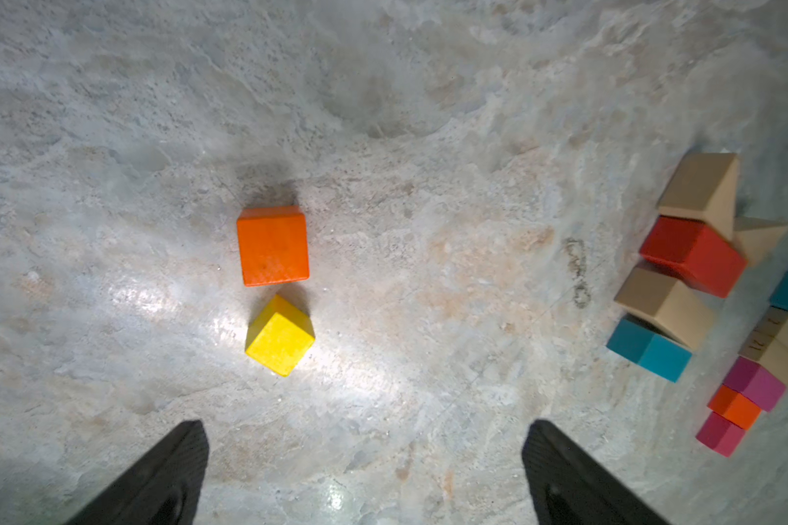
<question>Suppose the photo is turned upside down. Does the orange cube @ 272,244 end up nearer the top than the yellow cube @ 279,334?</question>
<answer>No</answer>
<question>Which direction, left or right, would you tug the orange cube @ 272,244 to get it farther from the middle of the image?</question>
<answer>Left</answer>
